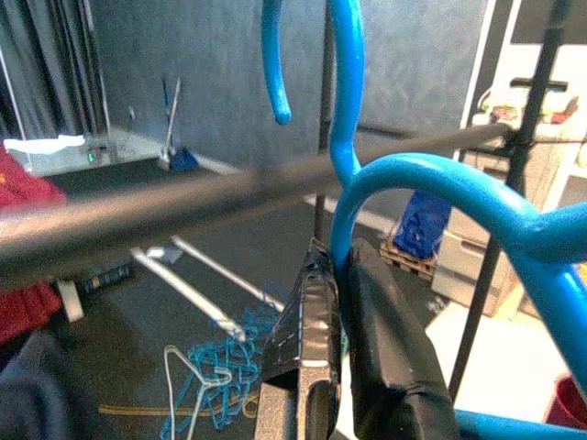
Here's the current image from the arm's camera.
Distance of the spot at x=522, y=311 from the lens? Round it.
62 in
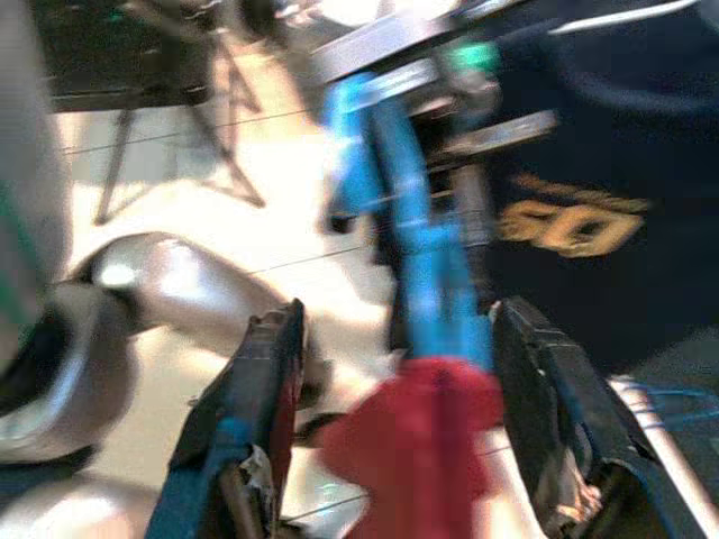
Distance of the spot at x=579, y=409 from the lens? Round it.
3 in
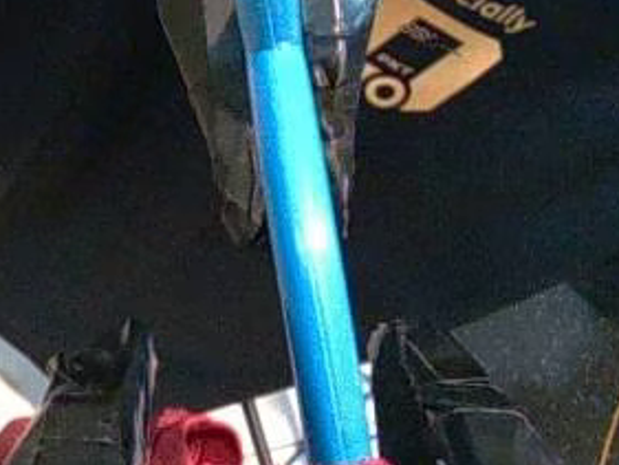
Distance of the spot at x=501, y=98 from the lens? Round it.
16 in
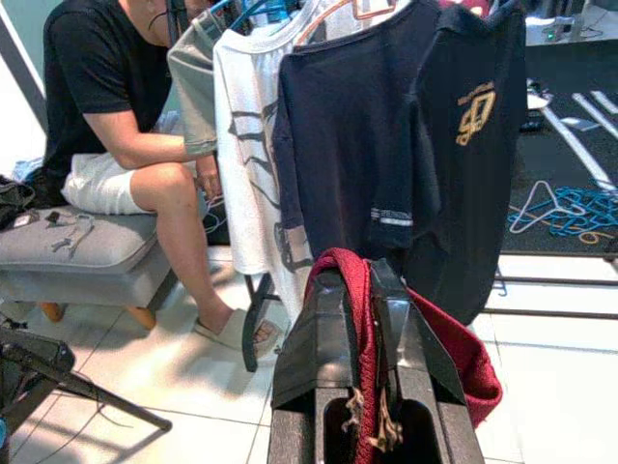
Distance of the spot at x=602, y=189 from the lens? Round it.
55 in
